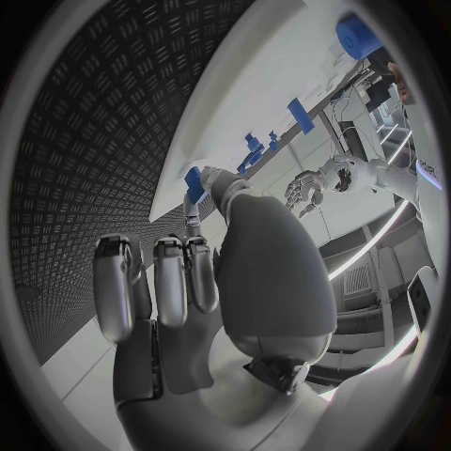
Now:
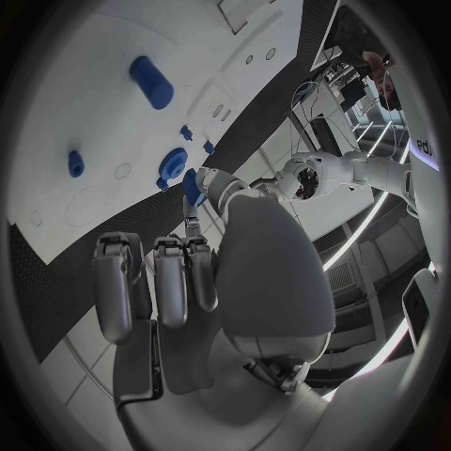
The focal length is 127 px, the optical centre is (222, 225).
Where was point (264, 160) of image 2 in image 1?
[293, 155]
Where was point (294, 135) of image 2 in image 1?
[324, 134]
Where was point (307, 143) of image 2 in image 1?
[336, 143]
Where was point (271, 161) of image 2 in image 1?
[299, 156]
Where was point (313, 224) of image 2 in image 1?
[336, 221]
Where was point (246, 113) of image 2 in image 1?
hidden
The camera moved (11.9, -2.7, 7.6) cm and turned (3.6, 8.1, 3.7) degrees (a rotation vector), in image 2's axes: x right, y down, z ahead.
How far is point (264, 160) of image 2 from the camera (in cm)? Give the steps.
Same point in image 1: (293, 155)
Lens distortion: too large to triangulate
Depth by eye ≈ 136.5 cm
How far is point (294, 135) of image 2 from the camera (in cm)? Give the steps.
Same point in image 1: (324, 134)
Lens distortion: too large to triangulate
Depth by eye ≈ 110.1 cm
